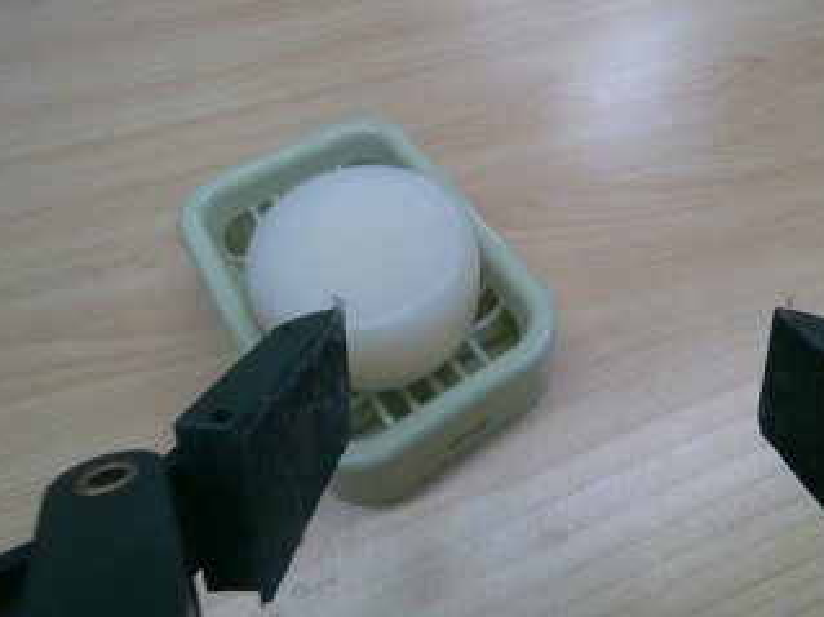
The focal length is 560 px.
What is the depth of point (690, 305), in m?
0.208
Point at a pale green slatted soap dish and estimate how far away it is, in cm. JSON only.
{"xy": [525, 349], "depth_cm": 16.1}
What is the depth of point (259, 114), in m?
0.258
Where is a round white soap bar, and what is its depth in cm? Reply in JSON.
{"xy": [365, 272], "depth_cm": 14.9}
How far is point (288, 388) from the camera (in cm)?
7.4
